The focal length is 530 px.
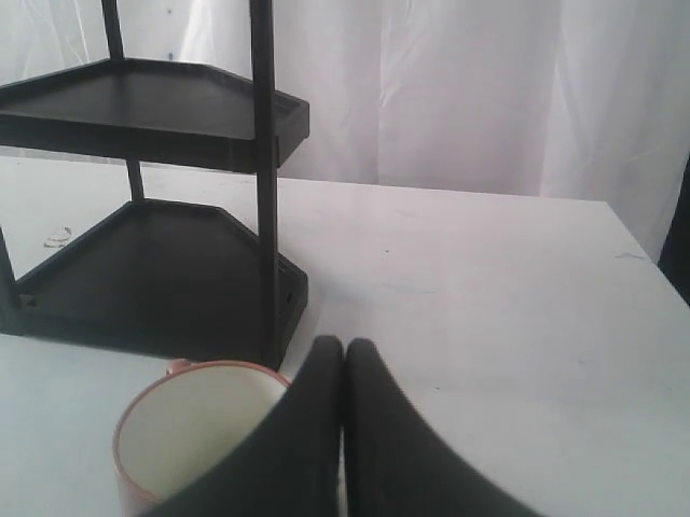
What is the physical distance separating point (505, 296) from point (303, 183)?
1.078 feet

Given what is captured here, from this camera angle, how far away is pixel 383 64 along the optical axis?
2.328 feet

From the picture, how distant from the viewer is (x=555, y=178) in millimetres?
736

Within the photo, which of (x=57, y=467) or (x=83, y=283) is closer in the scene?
(x=57, y=467)

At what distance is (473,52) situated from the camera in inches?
26.88

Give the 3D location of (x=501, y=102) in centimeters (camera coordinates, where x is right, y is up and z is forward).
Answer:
(20.8, 17.5, 70.5)

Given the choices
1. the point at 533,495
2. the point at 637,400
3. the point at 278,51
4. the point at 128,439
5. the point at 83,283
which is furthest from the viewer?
the point at 278,51

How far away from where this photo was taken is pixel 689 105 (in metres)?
0.666

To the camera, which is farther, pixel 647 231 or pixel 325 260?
pixel 647 231

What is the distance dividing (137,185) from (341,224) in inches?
9.10

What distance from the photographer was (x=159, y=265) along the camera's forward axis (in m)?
0.492

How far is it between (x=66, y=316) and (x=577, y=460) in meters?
0.371

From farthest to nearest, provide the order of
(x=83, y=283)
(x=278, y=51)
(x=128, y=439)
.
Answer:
(x=278, y=51) > (x=83, y=283) > (x=128, y=439)

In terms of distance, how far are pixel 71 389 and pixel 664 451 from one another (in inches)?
15.13

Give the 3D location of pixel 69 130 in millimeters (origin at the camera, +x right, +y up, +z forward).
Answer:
(-169, 64, 330)

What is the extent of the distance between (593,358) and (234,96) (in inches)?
13.50

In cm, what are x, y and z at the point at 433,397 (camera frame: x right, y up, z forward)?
(6.1, -11.1, 36.3)

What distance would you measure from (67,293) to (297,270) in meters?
0.189

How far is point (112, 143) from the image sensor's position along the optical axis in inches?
12.95

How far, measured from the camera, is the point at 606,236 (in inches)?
22.82

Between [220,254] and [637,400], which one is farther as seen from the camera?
[220,254]

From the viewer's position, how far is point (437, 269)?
1.680 feet

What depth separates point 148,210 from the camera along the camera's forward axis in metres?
0.589
